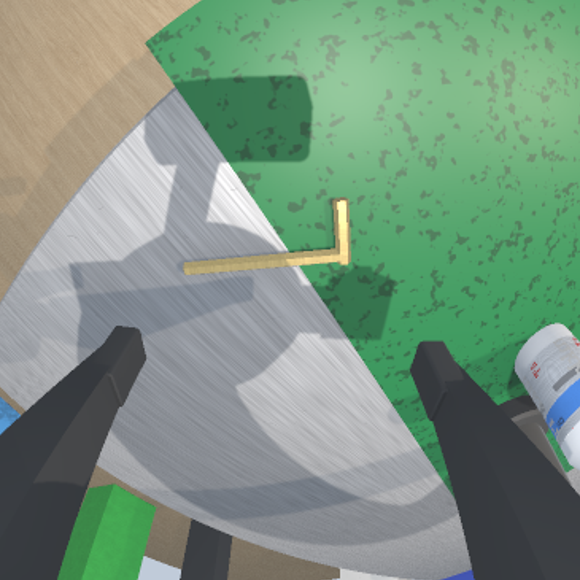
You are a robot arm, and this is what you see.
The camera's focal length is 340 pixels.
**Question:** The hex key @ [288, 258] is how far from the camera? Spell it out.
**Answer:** fifteen centimetres

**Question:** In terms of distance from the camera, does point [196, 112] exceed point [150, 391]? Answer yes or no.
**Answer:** no

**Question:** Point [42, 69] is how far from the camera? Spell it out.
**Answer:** sixty-six centimetres

